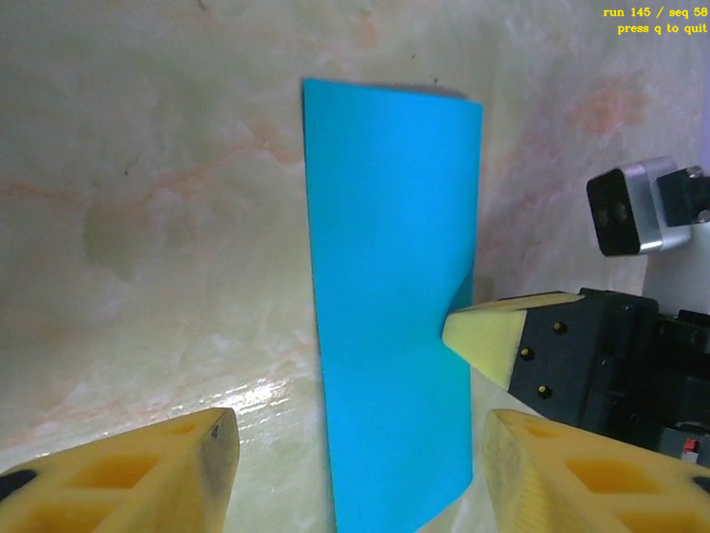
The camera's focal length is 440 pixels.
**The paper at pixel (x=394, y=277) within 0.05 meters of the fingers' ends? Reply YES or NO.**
NO

